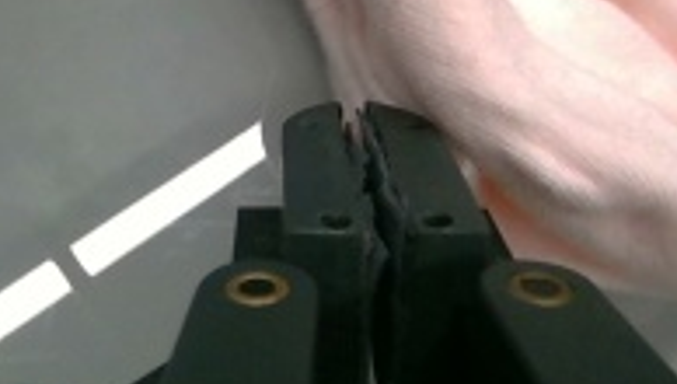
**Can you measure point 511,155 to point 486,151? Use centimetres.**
0.3cm

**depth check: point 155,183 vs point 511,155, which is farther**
point 155,183

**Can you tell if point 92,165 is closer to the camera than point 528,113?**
nope

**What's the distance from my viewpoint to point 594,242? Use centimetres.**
9.5cm

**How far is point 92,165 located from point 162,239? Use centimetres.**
1.5cm

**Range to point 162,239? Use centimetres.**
10.9cm

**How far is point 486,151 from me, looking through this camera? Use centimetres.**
9.1cm

